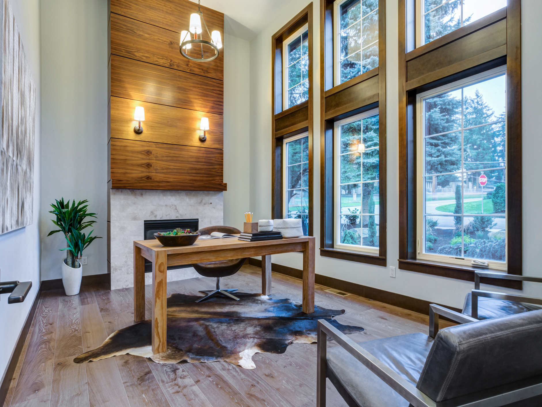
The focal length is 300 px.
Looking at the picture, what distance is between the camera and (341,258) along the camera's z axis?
12.0 feet

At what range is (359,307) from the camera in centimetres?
301

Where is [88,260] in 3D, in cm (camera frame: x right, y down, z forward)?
(-243, 76, 398)

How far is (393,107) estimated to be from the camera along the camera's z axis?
311cm

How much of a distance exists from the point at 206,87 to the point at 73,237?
8.87 ft

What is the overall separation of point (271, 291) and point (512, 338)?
2.92 m

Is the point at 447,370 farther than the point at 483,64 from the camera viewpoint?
No

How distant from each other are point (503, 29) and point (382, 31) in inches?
46.0

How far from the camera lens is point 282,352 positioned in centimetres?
208

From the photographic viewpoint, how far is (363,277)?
3.39 m

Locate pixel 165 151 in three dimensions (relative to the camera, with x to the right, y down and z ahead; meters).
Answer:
(-1.44, -0.71, 4.07)

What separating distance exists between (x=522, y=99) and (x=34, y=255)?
448cm

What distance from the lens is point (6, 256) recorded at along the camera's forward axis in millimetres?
1604

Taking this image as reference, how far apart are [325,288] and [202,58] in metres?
2.98

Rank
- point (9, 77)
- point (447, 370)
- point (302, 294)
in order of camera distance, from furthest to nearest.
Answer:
1. point (302, 294)
2. point (9, 77)
3. point (447, 370)

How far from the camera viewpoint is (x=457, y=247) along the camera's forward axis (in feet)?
8.91

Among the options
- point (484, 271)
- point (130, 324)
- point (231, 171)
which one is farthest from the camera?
point (231, 171)

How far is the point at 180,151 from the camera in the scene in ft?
13.8

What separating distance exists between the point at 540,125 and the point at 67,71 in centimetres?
502

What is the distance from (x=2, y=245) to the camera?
1487 millimetres

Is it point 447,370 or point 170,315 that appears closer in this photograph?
point 447,370

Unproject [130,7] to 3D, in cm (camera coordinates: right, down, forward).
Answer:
(-182, -255, 387)

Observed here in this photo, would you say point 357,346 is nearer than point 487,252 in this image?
Yes
